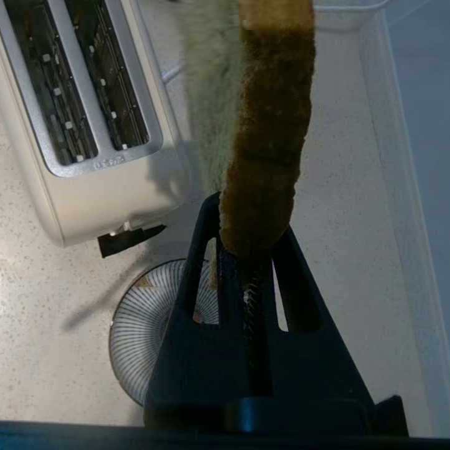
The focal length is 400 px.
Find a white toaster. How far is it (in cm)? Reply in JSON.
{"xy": [66, 50], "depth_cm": 30.6}
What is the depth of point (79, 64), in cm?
30.9
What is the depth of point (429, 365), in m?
0.61
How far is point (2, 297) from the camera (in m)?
0.43
